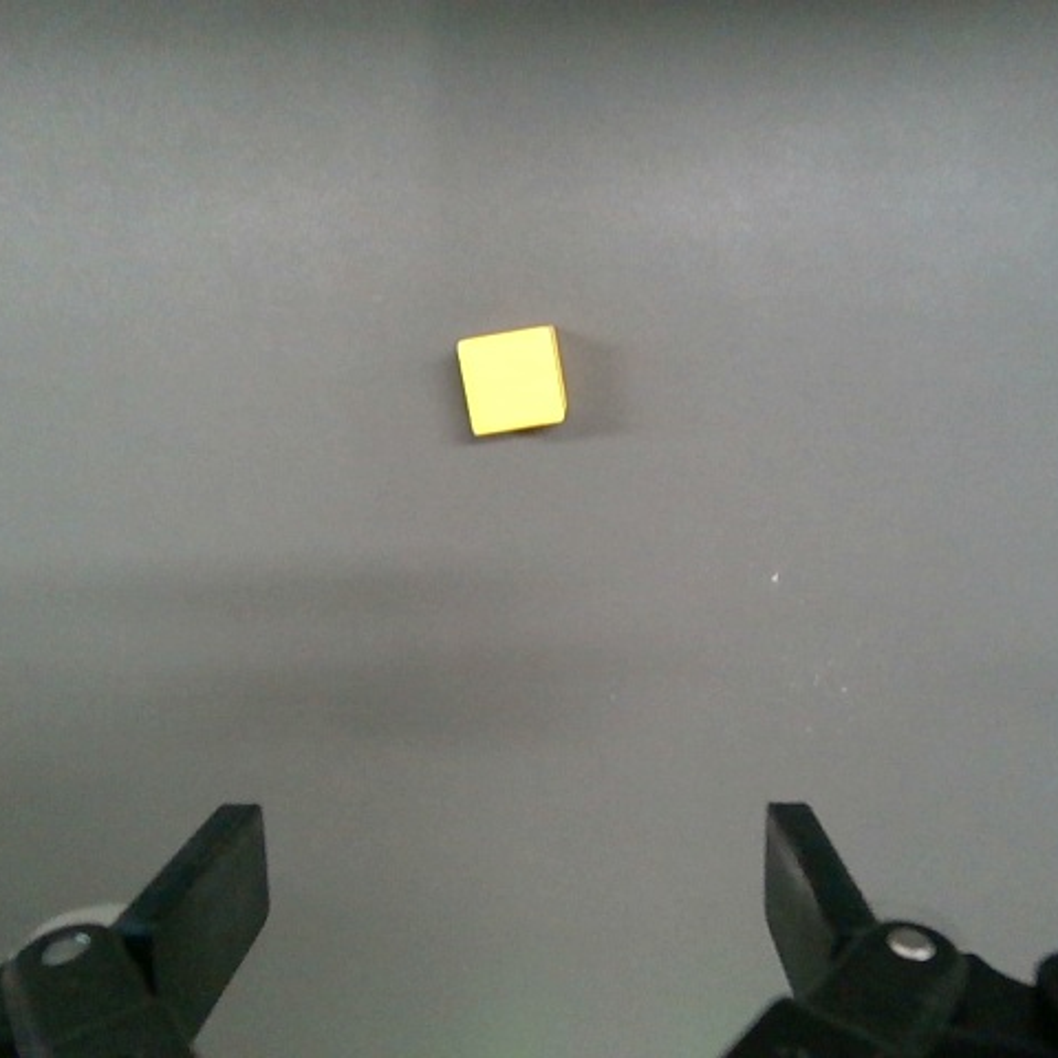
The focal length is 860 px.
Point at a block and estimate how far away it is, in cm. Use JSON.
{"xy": [512, 373], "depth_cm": 44.8}
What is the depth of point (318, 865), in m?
0.573
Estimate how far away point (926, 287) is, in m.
0.474
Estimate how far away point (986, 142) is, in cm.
45.6
